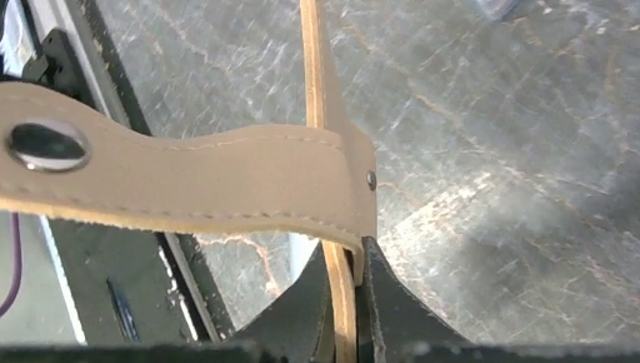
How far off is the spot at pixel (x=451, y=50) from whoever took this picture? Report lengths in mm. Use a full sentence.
The range from the camera to the spot at pixel (x=451, y=50) is 319 millimetres.
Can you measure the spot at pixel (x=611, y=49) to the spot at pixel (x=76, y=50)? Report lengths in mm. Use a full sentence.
The spot at pixel (x=611, y=49) and the spot at pixel (x=76, y=50) sit about 472 millimetres from each other.
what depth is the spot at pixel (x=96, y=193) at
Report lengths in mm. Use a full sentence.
Measured from the camera, the spot at pixel (x=96, y=193) is 71 millimetres away.
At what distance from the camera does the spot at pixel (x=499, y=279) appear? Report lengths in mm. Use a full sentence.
The spot at pixel (x=499, y=279) is at a depth of 287 millimetres.
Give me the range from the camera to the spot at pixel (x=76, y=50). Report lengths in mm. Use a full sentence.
From where the picture was taken, the spot at pixel (x=76, y=50) is about 536 millimetres away.
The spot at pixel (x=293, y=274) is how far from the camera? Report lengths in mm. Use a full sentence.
The spot at pixel (x=293, y=274) lies at roughly 360 millimetres from the camera.
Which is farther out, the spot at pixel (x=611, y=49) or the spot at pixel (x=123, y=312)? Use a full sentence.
Of the spot at pixel (x=611, y=49) and the spot at pixel (x=123, y=312), the one sitting further away is the spot at pixel (x=123, y=312).
